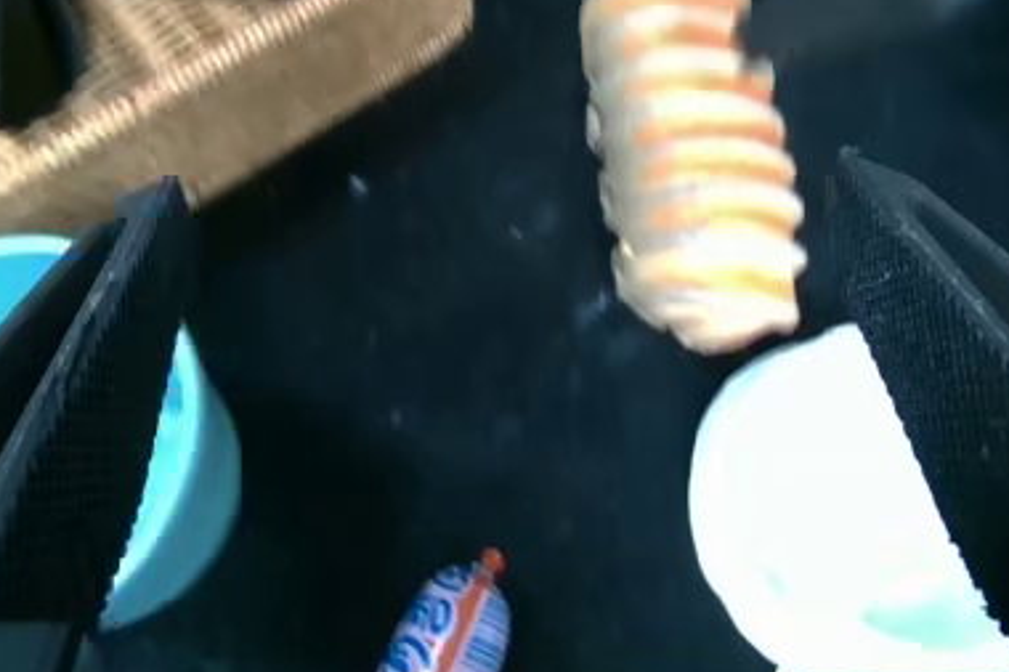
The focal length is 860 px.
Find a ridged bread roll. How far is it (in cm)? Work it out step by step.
Location: (686, 126)
Opposite edges: (604, 161), (781, 126)
Span in the image = sqrt((781 - 604)**2 + (161 - 126)**2) = 180 px
Physical span ~ 5.8 cm
Depth = focal length * physical span / span in the image = 860 * 5.8 / 180 = 27.7 cm
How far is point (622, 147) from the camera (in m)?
0.273
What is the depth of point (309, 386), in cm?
26.7
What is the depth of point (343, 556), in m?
0.248
